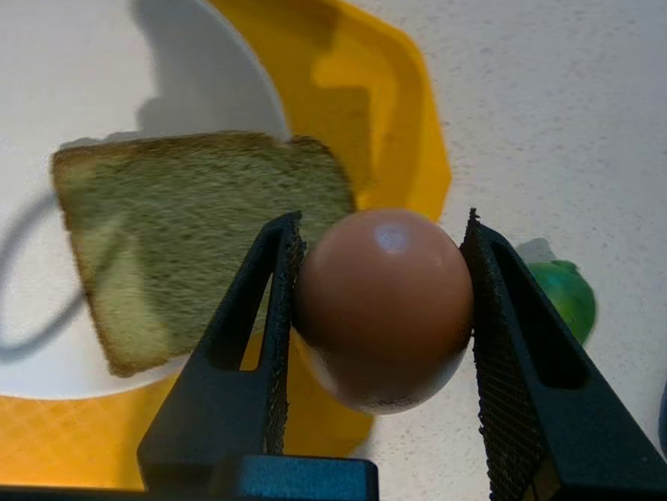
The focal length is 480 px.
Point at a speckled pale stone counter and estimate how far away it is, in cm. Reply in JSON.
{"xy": [602, 100], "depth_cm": 35.3}
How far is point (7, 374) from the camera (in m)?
0.22
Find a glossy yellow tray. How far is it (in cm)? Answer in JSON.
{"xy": [378, 85], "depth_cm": 27.7}
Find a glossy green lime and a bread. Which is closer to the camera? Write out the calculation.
Glossy green lime: pixel (565, 294), depth ≈ 30.2 cm
Bread: pixel (186, 235), depth ≈ 21.9 cm
Depths: 21.9 < 30.2
Closer: bread
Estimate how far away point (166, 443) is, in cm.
6.9
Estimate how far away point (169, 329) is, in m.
0.23
